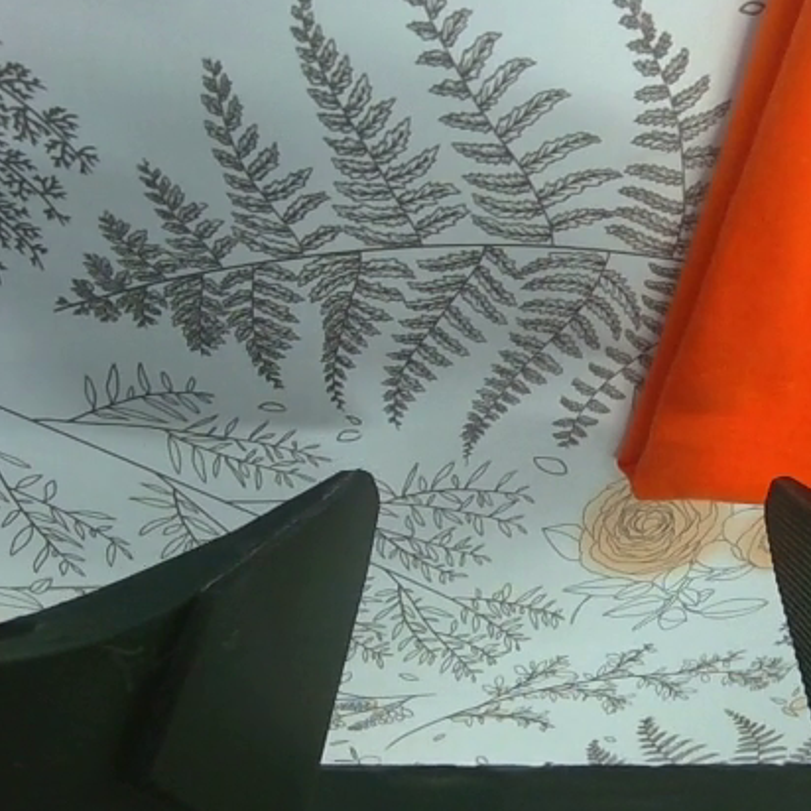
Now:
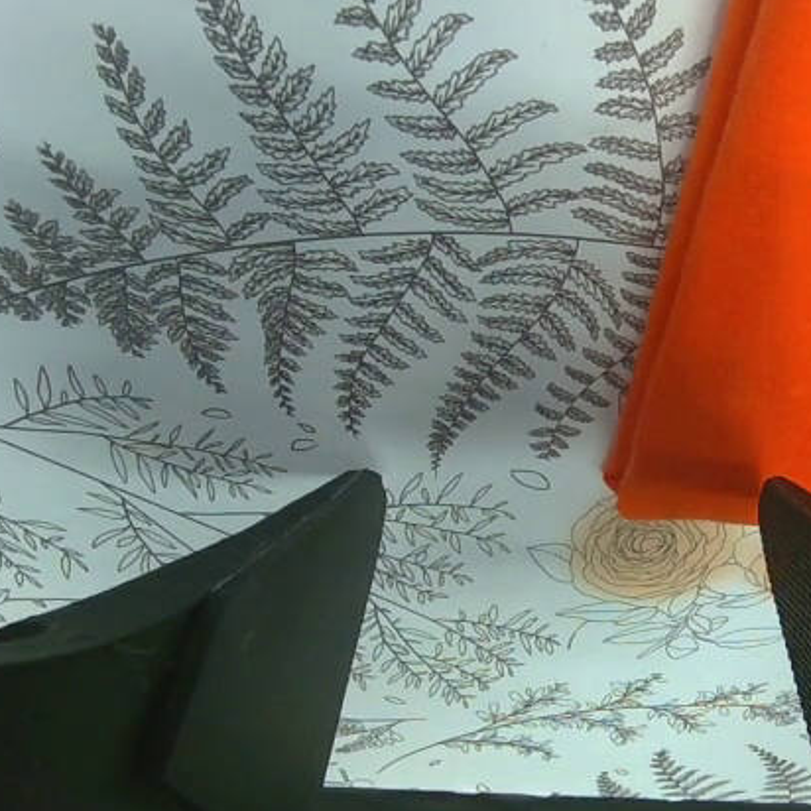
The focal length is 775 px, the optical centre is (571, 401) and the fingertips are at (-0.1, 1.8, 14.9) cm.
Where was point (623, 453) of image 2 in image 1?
[638, 442]
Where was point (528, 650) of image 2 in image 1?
[535, 625]
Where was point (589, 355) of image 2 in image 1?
[611, 353]
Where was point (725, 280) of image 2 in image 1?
[732, 288]
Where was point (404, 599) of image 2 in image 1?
[426, 579]
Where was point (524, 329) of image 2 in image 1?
[556, 330]
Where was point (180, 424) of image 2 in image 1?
[236, 417]
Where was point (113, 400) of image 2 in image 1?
[176, 395]
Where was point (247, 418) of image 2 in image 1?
[299, 411]
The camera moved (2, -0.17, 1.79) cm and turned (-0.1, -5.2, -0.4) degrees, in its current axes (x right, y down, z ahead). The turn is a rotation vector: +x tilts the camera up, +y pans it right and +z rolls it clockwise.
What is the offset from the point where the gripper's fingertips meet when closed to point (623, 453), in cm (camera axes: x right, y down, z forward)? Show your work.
Match in image 1: (638, 442)
Lens distortion: small
Corrected for the turn = (638, 442) rotated by (0.1, 5.2, 0.4) degrees = (709, 442)
Parallax in x = 709 - 623 = 86 px
Pixels from centre = 709 - 571 = 138 px
Depth = (focal length * move right - pixels from centre * move ahead) / parallax = (775 * 2 - 138 * 1.79) / 86 = (1550 - 247.02) / 86 = 1302.98 / 86 = 15.2 cm
Right of the camera = (x - centre x) * depth / focal length = (623 - 571) * 15.2 / 775 = 1.0 cm
Down from the camera = (y - centre y) * depth / focal length = (453 - 401) * 15.2 / 775 = 1.0 cm
Offset = (right, down, depth) - fingertips = (1.0, 1.0, 15.2) - (-0.1, 1.8, 14.9) = (1.1, -0.8, 0.3) cm
If I closed now, would that point be between the fingertips? maybe
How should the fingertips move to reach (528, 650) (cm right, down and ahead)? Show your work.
Match in image 1: (535, 625)
Lens distortion: small
Corrected for the turn = (535, 625) rotated by (0.1, 5.2, 0.4) degrees = (604, 623)
Parallax in x = 604 - 528 = 76 px
Pixels from centre = 604 - 571 = 33 px
Depth = (focal length * move right - pixels from centre * move ahead) / parallax = (775 * 2 - 33 * 1.79) / 76 = (1550 - 59.07) / 76 = 1490.93 / 76 = 19.6 cm
Right of the camera = (x - centre x) * depth / focal length = (528 - 571) * 19.6 / 775 = -1.1 cm
Down from the camera = (y - centre y) * depth / focal length = (650 - 401) * 19.6 / 775 = 6.3 cm
Offset = (right, down, depth) - fingertips = (-1.1, 6.3, 19.6) - (-0.1, 1.8, 14.9) = (-1.0, 4.5, 4.7) cm
If I closed now, would that point be between the fingertips? no
